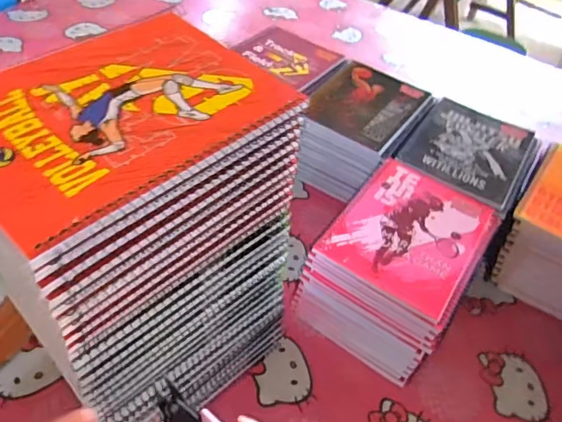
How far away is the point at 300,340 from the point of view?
586 millimetres

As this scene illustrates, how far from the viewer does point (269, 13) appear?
1.152 metres

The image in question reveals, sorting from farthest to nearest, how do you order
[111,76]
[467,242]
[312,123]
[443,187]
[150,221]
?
1. [312,123]
2. [443,187]
3. [467,242]
4. [111,76]
5. [150,221]

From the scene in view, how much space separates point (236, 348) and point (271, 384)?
0.081m

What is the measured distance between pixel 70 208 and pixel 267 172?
0.143 meters

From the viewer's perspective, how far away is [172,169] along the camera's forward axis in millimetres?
272

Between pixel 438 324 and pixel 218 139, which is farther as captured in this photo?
pixel 438 324

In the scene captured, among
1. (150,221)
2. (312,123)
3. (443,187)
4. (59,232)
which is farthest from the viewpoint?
(312,123)

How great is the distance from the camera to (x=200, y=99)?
31.8cm

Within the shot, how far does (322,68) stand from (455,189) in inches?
12.01

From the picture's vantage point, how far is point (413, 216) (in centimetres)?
58.9

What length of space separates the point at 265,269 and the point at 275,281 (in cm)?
3.7

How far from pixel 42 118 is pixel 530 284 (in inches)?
23.88

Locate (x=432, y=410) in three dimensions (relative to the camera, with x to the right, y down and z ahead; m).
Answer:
(0.168, 0.220, 0.552)

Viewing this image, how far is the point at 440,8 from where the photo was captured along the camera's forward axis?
2.184m

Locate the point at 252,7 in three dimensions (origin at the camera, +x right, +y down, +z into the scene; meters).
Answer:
(-0.069, -0.492, 1.171)

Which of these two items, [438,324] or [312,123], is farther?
[312,123]

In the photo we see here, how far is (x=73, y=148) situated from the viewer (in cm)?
27.5

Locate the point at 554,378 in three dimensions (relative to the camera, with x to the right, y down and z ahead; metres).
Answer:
(0.325, 0.198, 0.589)

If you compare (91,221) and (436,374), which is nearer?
(91,221)

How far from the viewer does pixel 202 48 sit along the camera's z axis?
0.357 m

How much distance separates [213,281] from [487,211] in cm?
38.8

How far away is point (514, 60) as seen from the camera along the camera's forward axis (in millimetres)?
1113
